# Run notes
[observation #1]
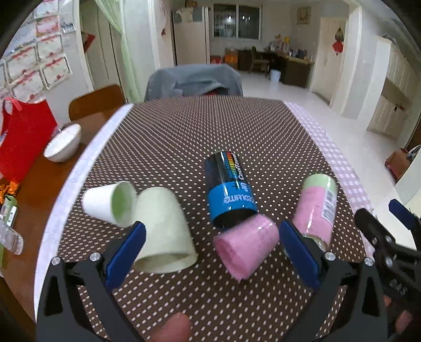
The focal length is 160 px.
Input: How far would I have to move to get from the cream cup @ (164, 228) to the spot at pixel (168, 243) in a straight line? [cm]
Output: 2.0 centimeters
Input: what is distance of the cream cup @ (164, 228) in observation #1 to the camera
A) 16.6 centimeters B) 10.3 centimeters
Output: A
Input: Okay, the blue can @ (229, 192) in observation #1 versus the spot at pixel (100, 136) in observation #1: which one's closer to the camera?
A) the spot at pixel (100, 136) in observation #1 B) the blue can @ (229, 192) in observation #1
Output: B
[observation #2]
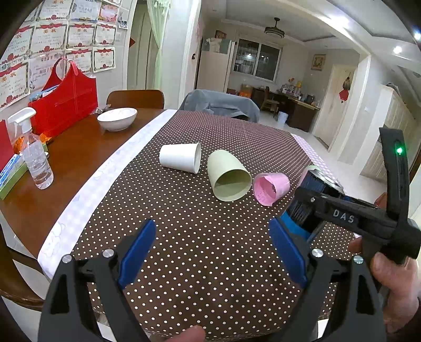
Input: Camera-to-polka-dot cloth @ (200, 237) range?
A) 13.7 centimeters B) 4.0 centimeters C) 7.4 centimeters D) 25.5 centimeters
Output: D
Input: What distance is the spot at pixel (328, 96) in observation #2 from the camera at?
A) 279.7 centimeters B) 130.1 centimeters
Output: A
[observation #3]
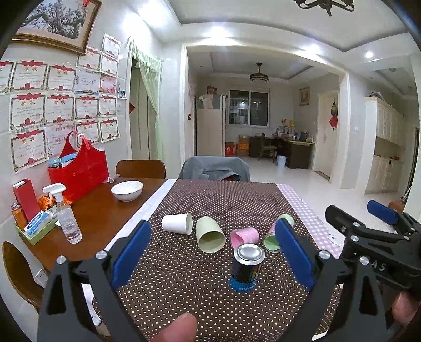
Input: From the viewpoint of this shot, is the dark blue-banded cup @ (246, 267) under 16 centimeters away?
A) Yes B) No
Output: B
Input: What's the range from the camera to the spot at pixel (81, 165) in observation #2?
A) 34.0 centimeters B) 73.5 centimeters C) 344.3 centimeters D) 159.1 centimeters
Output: A
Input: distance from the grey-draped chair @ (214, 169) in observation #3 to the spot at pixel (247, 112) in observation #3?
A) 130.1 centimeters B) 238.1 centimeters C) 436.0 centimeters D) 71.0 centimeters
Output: C
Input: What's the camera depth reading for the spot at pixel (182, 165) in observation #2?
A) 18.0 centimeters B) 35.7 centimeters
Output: B
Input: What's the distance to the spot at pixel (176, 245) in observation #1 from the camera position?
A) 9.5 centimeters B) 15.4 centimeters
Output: B
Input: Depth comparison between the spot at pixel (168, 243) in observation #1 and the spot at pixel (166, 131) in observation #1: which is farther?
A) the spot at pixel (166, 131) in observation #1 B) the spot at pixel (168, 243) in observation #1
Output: A
